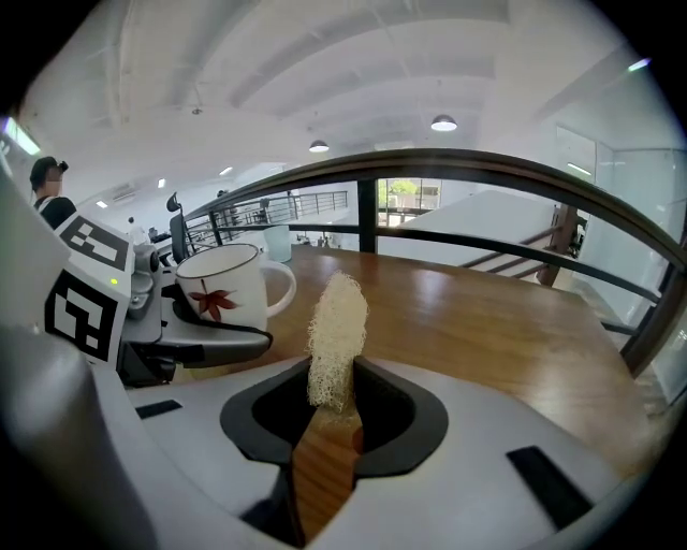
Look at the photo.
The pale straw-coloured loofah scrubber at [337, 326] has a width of 1.4 inches.
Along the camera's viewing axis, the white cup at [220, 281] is 3.9 inches out.
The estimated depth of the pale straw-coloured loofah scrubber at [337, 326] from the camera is 3.9 inches.
